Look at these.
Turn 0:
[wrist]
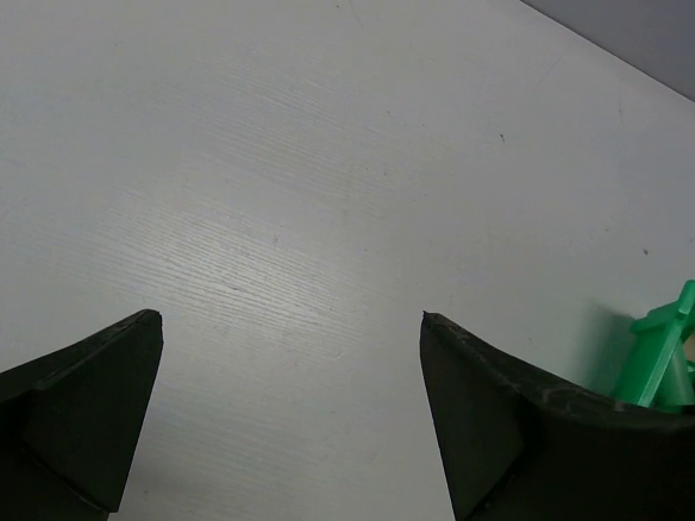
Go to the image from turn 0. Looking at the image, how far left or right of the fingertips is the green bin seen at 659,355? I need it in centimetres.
right 29.6
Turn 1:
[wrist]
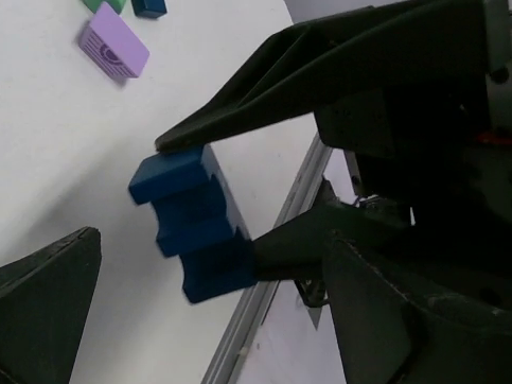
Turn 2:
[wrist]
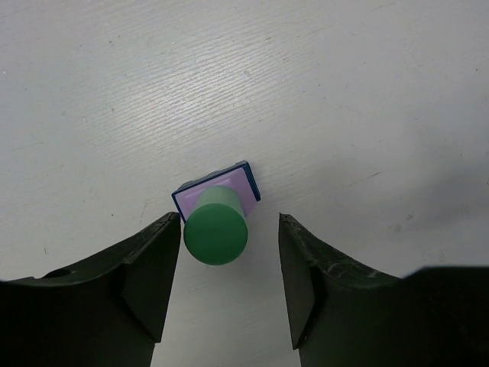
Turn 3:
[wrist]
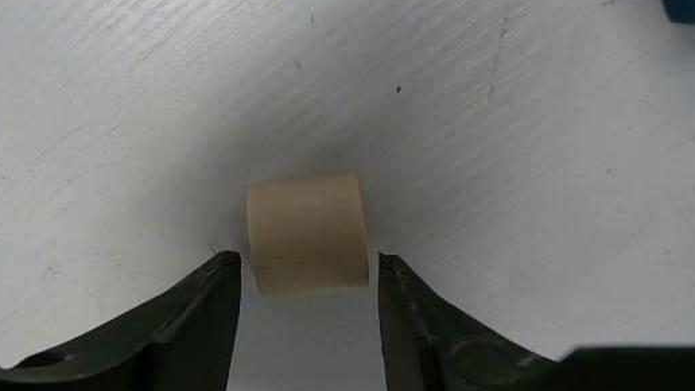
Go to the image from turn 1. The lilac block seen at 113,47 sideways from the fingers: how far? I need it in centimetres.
left 7.8
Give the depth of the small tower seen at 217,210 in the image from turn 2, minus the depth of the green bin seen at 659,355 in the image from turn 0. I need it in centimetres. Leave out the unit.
-24.4
